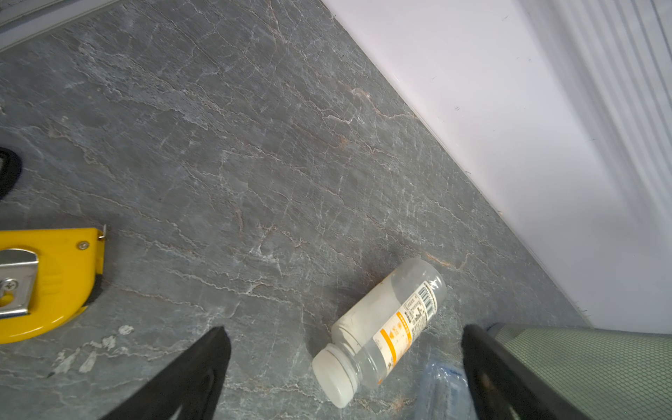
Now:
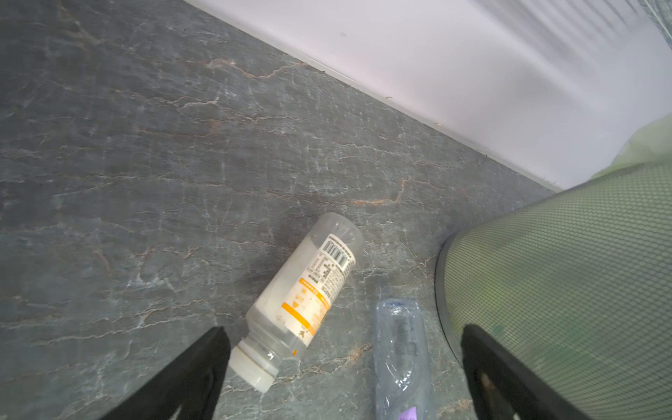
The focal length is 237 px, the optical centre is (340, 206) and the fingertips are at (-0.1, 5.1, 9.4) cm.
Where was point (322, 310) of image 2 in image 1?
[405, 350]
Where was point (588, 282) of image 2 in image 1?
out of view
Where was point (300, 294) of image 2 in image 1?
[396, 327]
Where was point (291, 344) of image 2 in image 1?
[380, 372]
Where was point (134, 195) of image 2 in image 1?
[275, 175]
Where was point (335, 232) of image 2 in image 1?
[428, 281]
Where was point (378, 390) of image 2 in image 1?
out of view
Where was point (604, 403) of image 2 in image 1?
out of view
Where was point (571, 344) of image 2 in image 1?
out of view
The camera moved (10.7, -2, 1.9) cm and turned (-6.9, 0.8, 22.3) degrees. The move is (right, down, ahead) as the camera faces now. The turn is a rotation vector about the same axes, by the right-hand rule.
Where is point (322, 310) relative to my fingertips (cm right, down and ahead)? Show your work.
Same point in image 1: (405, 350)
Lens distortion: small
Without the rotation = (405, 350) rotated by (6.9, -0.8, -22.3) degrees = (440, 282)
Disparity in x = 440 - 322 = 118 px
Pixels from centre = 440 - 340 = 100 px
Depth = (focal length × move right - pixels from centre × move ahead) / disparity = (237 × 10.7 - 100 × 1.9) / 118 = (2535.9 - 190) / 118 = 2345.9 / 118 = 19.9 cm
Right of the camera ≈ -1.5 cm
Down from the camera ≈ 8.1 cm
From the fingertips = (right, down, depth) - fingertips = (-1.5, 8.1, 19.9) - (-0.1, 5.1, 9.4) = (-1.4, 3.0, 10.5) cm
Between the fingers? no
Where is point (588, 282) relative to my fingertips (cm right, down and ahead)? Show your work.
Same point in image 1: out of view, so can't triangulate
Estimated depth ≈ 19.1 cm
Right of the camera ≈ 20.1 cm
Down from the camera ≈ 5.7 cm
From the fingertips = (right, down, depth) - fingertips = (20.1, 5.7, 19.1) - (-0.1, 5.1, 9.4) = (20.2, 0.6, 9.7) cm
Between the fingers? no
